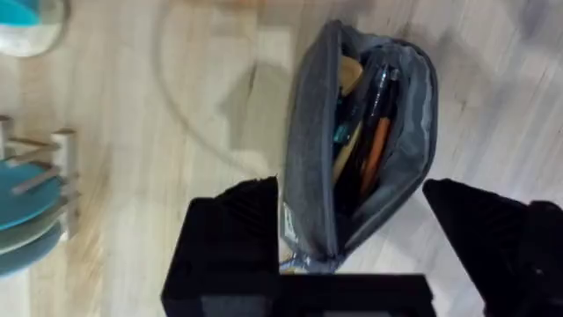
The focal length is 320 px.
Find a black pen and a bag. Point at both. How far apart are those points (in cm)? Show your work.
Black pen: pixel (376, 97), depth ≈ 27.8 cm
Bag: pixel (313, 158), depth ≈ 25.8 cm
Offset across the image ≈ 7.8 cm
Depth offset = 27.8 - 25.8 = 2.0 cm
Straight-line distance = √(offset across the image² + depth offset²) = √(7.8² + 2.0²) = 8.1 cm
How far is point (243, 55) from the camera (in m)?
0.308
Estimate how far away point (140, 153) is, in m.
0.343
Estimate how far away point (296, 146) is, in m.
0.289
